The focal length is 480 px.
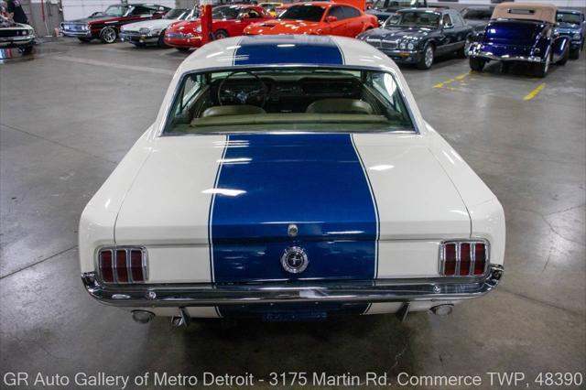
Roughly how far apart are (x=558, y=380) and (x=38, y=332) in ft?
9.33

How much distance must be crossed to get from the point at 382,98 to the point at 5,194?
379 centimetres

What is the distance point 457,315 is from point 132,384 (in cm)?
190

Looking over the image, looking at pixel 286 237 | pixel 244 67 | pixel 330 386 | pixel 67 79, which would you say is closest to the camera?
pixel 286 237

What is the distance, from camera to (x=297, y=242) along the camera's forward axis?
1952mm

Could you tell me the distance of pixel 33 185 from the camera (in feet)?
16.3

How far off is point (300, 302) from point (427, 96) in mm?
7830

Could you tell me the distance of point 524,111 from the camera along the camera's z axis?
8016 mm

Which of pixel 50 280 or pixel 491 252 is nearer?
pixel 491 252

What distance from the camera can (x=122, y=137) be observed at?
6594mm

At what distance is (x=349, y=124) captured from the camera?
9.38 feet

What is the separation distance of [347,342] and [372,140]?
1.14 meters

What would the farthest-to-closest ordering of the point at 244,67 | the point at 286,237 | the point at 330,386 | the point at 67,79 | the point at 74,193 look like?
1. the point at 67,79
2. the point at 74,193
3. the point at 244,67
4. the point at 330,386
5. the point at 286,237

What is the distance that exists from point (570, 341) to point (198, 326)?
2.12 metres

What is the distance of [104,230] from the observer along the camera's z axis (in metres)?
1.95

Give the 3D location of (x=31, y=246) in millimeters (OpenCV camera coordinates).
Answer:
(-2037, 403, 3770)

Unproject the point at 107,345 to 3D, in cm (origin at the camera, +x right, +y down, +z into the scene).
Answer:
(-103, 84, 270)

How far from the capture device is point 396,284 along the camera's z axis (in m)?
2.02

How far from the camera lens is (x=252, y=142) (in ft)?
8.53

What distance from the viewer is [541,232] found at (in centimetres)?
395

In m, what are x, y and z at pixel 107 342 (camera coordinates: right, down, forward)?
(-1.04, 0.83, 2.72)

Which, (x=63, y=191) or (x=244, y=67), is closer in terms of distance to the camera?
(x=244, y=67)

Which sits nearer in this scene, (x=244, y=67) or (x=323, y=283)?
(x=323, y=283)
